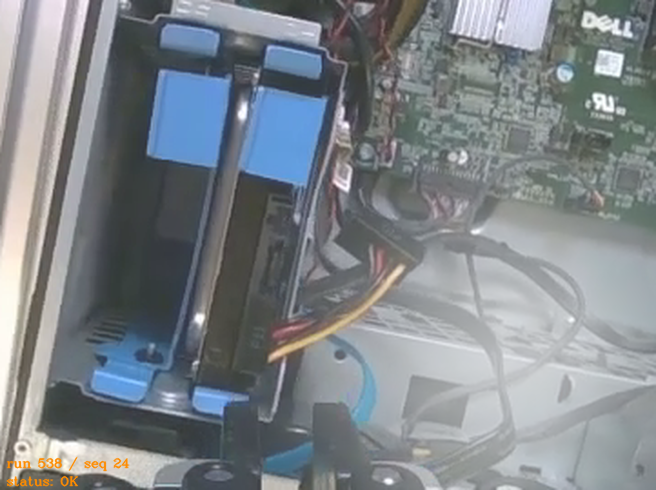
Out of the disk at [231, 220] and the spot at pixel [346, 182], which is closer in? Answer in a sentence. That's the disk at [231, 220].
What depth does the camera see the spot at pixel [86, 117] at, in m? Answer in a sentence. I'd estimate 0.191 m.
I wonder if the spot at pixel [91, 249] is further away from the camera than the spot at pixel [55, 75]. no
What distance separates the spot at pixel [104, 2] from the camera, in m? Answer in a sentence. It's 0.189 m away.
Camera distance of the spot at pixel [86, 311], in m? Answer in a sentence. The camera is 0.264 m from the spot at pixel [86, 311].
